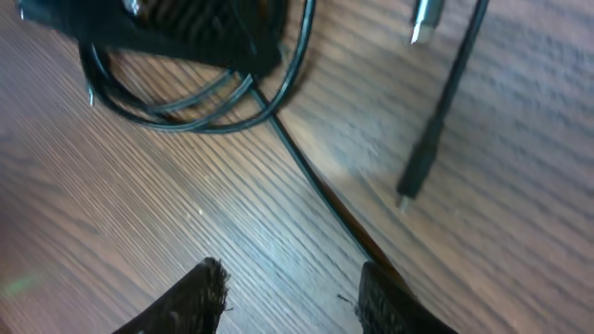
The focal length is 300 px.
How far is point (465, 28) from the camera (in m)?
0.119
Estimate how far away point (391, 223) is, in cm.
14.2
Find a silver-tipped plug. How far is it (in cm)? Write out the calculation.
Position in the image: (423, 28)
Edge pixels: (412, 18), (437, 24)
Size in pixels = sqrt((437 - 412)^2 + (24 - 18)^2) = 26 px
Physical size ≈ 1.0 cm
Depth = focal length * physical size / size in pixels = 300 * 1.0 / 26 = 11.5 cm
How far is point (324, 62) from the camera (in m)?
0.142
